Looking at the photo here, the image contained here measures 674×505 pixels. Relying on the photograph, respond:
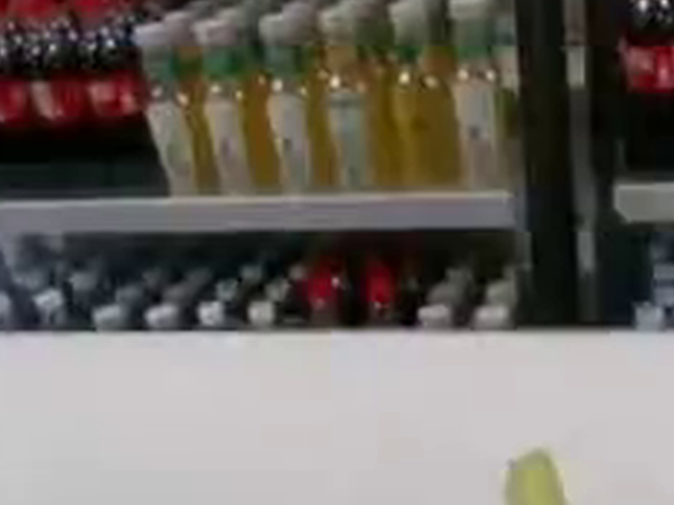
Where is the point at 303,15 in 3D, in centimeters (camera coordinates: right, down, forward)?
(-3.0, -25.8, 113.2)

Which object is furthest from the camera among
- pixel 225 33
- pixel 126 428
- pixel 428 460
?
pixel 225 33

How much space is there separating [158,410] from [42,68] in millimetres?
784

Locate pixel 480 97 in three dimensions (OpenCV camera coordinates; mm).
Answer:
(156, -165, 1045)

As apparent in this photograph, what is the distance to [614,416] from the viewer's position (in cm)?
44.9

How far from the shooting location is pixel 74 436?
1.713 ft

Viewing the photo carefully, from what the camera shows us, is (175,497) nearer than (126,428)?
Yes

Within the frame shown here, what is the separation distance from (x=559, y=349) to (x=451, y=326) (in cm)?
60.2

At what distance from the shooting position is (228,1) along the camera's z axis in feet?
4.139

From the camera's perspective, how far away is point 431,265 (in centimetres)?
125.8

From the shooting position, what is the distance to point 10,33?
1.231 metres

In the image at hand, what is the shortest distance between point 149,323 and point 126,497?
0.888 meters

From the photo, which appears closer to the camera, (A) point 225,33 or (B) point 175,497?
(B) point 175,497

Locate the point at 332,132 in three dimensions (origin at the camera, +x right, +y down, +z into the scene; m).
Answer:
(0.000, -0.131, 1.114)

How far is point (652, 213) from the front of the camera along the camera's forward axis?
3.232ft

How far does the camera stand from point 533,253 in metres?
0.957

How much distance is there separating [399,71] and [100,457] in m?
0.683

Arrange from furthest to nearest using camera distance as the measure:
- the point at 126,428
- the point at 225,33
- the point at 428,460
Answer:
the point at 225,33 → the point at 126,428 → the point at 428,460

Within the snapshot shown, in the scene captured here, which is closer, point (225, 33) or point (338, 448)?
point (338, 448)

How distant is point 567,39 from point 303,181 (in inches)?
14.44

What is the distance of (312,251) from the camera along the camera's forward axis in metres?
1.386

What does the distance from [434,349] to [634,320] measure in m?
0.588

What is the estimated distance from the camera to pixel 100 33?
1.191m
